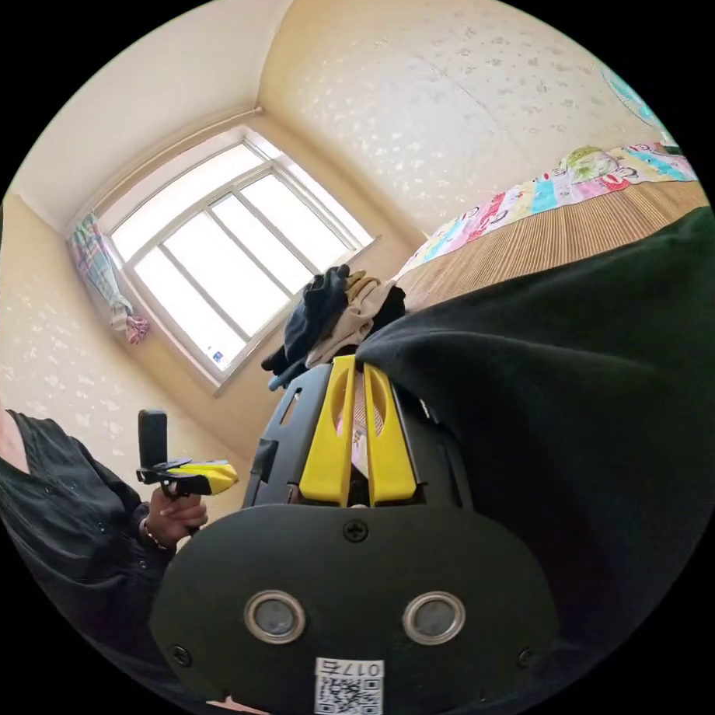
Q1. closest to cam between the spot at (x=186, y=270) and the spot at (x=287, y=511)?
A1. the spot at (x=287, y=511)

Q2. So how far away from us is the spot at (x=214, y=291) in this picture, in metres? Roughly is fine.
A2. The depth is 1.5 metres.

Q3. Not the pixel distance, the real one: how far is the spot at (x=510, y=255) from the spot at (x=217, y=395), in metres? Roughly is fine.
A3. Just about 1.8 metres.

